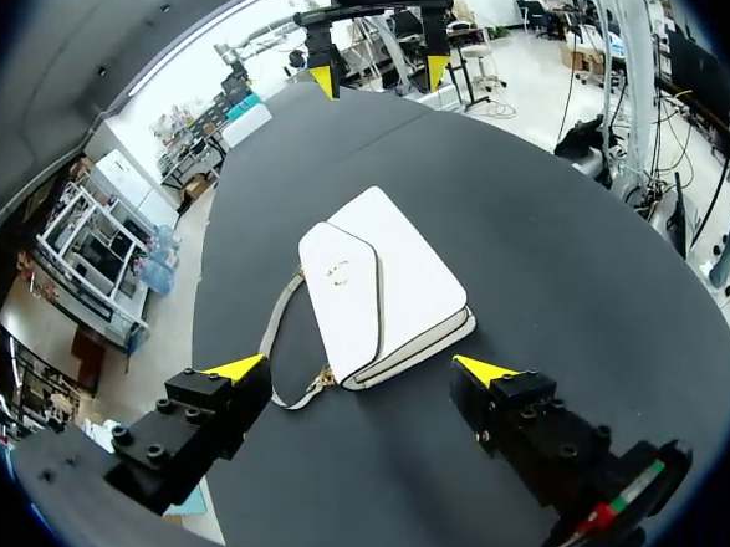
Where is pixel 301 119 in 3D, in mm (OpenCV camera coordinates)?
(-257, -629, 925)

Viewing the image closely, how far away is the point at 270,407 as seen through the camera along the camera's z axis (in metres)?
0.277

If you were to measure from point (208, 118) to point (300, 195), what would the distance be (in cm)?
493.0

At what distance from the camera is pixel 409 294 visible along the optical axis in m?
0.220

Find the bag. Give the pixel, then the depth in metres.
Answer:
(377, 285), 0.241 metres

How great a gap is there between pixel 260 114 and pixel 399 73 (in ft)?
3.970

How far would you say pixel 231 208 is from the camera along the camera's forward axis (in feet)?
2.235

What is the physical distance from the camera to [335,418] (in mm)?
242

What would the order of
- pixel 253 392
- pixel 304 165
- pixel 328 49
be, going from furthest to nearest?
pixel 304 165 > pixel 328 49 > pixel 253 392

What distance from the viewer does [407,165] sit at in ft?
1.396

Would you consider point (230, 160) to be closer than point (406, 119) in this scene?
No

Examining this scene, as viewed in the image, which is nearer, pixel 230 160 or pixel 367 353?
pixel 367 353

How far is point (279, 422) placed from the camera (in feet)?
0.860

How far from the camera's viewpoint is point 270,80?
12.252 ft

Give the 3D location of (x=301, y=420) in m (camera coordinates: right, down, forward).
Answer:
(-0.069, 0.164, 0.254)

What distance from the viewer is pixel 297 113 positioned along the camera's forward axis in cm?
103.0

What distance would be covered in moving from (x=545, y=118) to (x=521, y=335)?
7.347 ft

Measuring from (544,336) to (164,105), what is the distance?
5.924m
